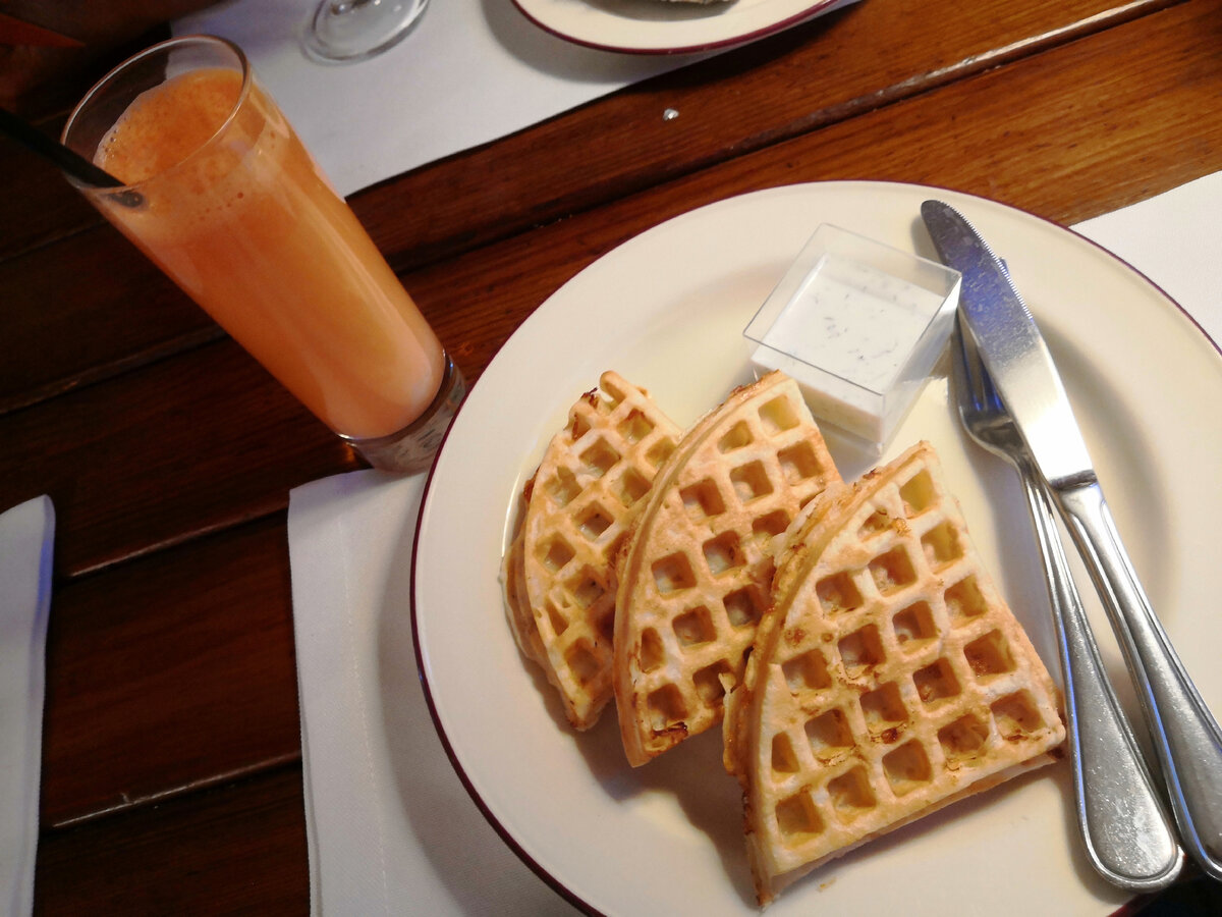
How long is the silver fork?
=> 6.7 in
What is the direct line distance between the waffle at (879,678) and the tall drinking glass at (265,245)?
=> 9.2 in
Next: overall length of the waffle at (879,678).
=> 5.5 in
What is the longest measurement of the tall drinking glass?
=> 6.3 in
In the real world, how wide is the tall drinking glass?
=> 2.2 in
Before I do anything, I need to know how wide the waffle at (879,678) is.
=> 3.7 in
